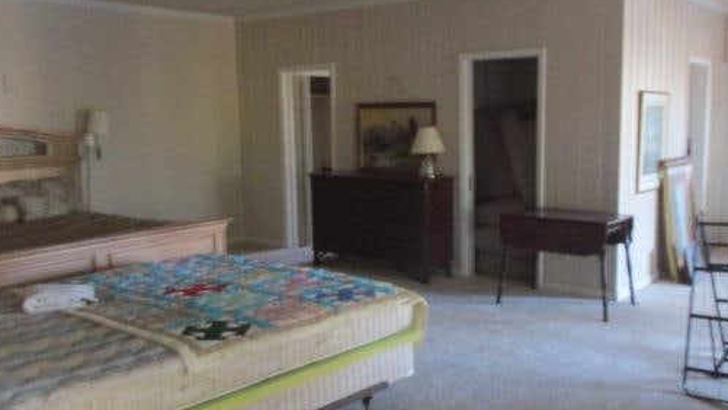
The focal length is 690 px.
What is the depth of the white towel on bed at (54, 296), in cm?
304.7
